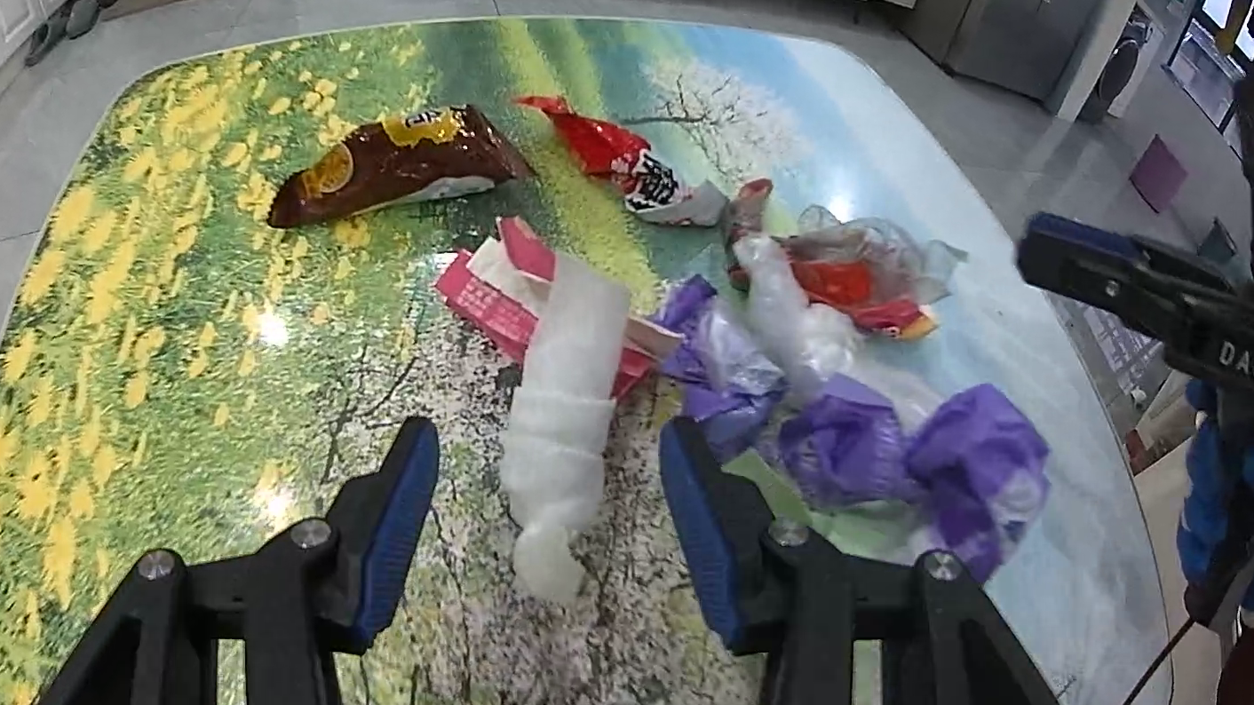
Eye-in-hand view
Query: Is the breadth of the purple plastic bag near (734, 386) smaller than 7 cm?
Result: yes
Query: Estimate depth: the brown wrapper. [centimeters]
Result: around 21.1 cm
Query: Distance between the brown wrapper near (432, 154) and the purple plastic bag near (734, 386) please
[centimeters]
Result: around 14.3 cm
